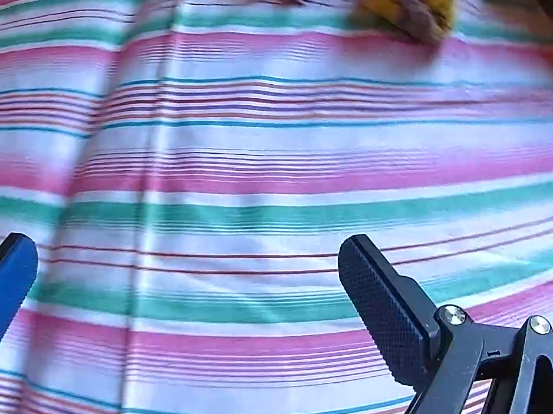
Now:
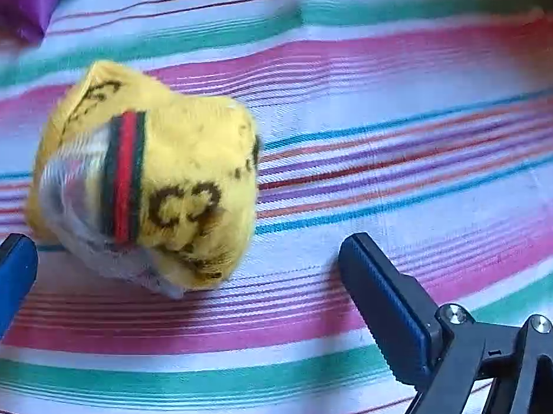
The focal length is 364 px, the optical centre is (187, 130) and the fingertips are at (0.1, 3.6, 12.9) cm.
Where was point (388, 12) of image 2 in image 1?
[489, 33]
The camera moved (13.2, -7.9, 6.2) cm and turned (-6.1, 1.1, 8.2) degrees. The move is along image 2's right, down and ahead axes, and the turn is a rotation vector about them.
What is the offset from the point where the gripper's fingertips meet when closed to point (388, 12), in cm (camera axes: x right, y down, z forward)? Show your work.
In image 1: (489, 33)
Lens distortion: too large to triangulate
Depth by eye ~ 13.5 cm
Right of the camera ~ 8.8 cm
Down from the camera ~ -5.1 cm
From the fingertips = (right, down, depth) - fingertips = (8.8, -5.1, 13.5) - (0.1, 3.6, 12.9) = (8.7, -8.7, 0.6) cm
Between the fingers? no
